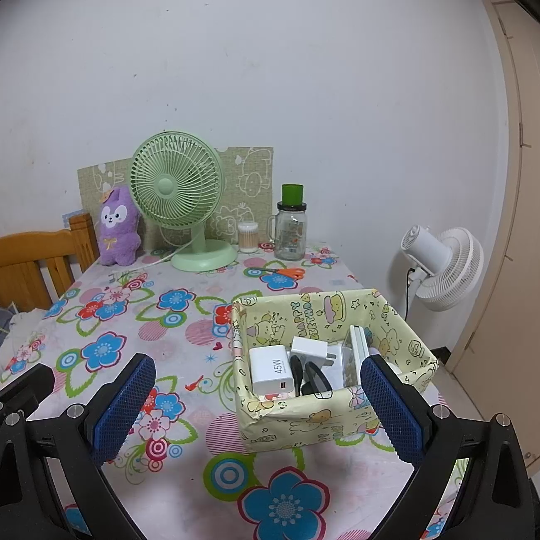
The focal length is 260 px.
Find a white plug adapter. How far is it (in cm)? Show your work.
Pixel: (309, 348)
Edges: (290, 349), (327, 355)
Size in pixels = √((327 - 290)² + (355 - 349)²) = 37 px
True size ≈ 4.6 cm
Distance = focal length × true size / size in pixels = 260 × 4.6 / 37 = 32.3 cm
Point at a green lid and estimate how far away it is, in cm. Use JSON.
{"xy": [292, 195], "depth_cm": 56.8}
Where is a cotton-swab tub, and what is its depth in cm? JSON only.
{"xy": [248, 237], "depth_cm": 66.9}
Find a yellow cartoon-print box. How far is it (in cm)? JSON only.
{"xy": [288, 424], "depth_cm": 18.9}
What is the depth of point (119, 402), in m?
0.07
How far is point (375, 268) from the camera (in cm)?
83.6
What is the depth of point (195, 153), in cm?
43.2
